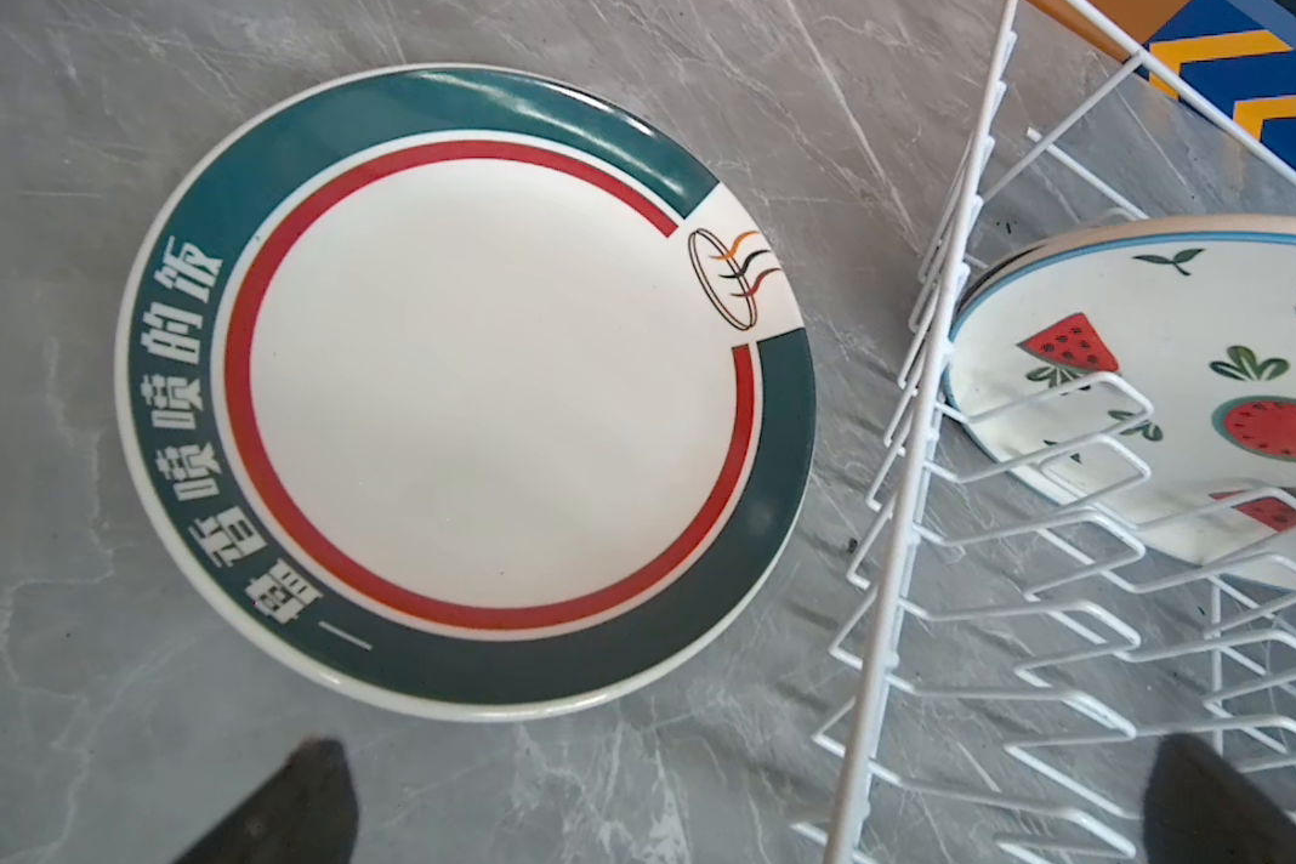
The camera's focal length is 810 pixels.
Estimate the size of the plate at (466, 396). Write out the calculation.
Real size ≈ 19.6 cm
Opposite edges: (118, 391), (813, 391)
Apparent size = 813 - 118 = 695 px
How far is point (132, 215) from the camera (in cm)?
24.5
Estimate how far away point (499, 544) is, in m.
0.236
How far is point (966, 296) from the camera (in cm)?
28.1
